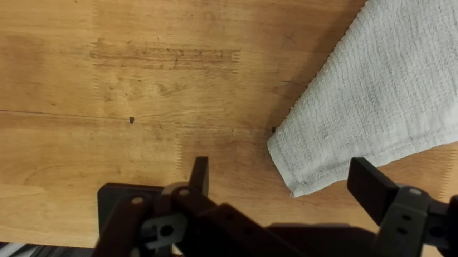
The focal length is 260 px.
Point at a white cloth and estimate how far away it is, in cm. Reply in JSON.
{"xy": [374, 111], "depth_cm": 24.0}
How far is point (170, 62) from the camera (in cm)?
24.1
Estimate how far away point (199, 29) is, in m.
0.234
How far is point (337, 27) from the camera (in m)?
0.232
